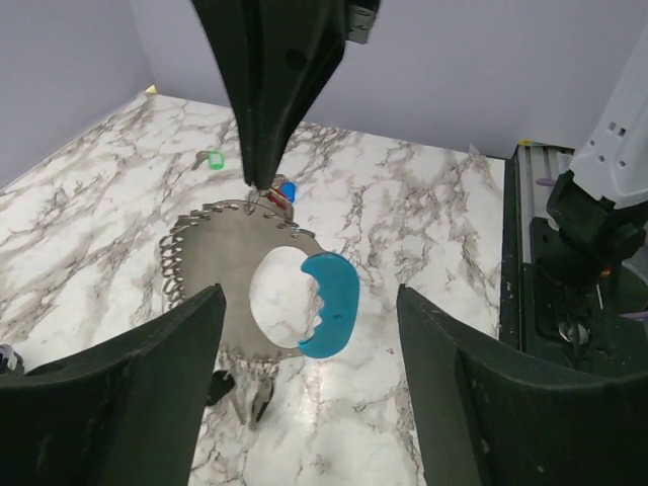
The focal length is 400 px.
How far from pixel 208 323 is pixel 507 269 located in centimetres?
46.0

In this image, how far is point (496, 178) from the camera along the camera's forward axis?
62.9cm

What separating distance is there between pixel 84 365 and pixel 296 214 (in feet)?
1.597

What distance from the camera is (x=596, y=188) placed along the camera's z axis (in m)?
0.368

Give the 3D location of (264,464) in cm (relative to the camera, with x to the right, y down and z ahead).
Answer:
(-5.3, 18.5, 33.6)

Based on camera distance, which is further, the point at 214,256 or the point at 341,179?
the point at 341,179

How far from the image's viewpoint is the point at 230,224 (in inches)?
8.19

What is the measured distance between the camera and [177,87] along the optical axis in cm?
83.5

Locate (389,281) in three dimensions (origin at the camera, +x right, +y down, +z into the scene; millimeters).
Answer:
(75, 41, 478)

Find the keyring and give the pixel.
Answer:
(218, 267)

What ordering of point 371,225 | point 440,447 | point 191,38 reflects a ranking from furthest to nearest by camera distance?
1. point 191,38
2. point 371,225
3. point 440,447

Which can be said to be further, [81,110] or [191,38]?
[191,38]

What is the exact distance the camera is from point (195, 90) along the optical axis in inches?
32.44

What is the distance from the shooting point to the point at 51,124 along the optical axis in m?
0.642

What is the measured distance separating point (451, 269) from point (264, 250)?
0.341 meters

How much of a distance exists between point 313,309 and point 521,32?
512mm

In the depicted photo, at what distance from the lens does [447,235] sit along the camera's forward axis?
536mm

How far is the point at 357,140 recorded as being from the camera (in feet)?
2.293
